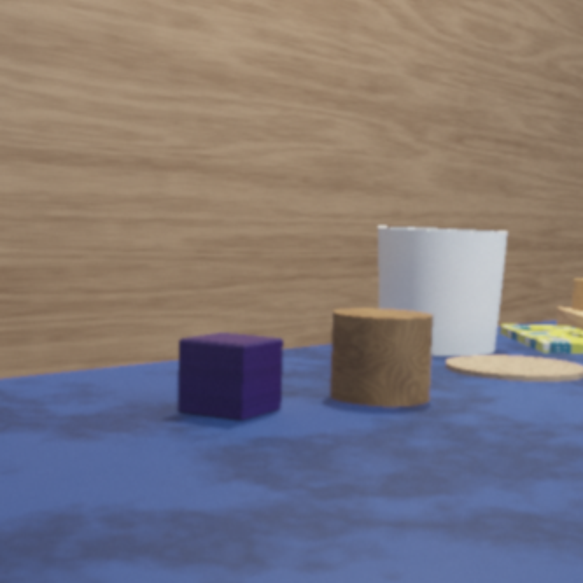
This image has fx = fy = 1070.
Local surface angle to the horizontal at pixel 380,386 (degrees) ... 90
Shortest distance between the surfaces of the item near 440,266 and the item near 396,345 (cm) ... 17.0
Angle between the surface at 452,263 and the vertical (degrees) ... 3
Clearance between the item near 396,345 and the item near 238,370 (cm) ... 4.4
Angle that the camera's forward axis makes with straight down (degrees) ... 86
